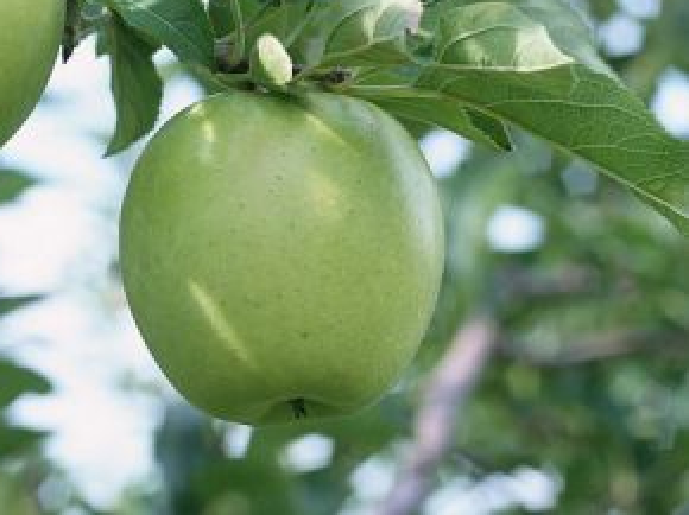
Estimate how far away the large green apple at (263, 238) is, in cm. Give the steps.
Opposite edges: (279, 94), (279, 422)
Actual size ≈ 7.3 cm
Apparent size = 422 − 94 = 328 px
Focal length ≈ 2610 px
Depth = focal length × actual size ÷ apparent size = 2610 × 7.3 ÷ 328 = 58.1 cm
